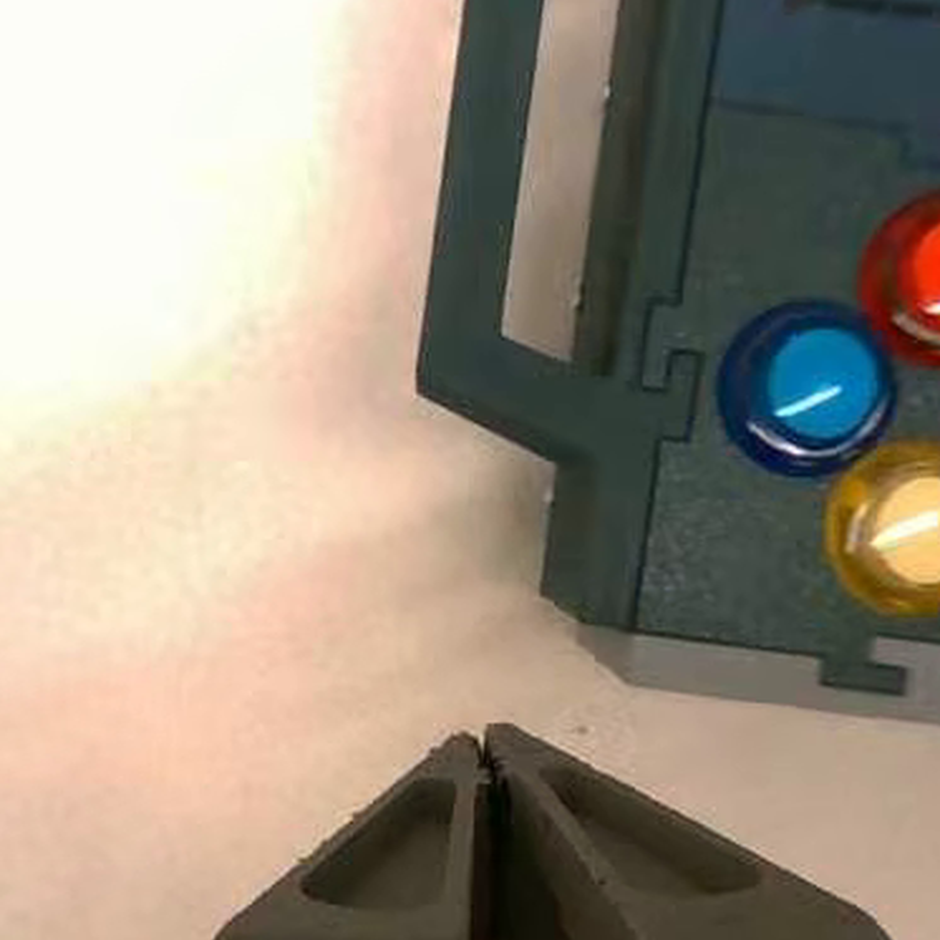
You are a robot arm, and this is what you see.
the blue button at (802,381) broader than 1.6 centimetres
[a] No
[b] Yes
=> b
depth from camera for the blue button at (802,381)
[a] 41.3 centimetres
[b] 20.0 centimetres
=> b
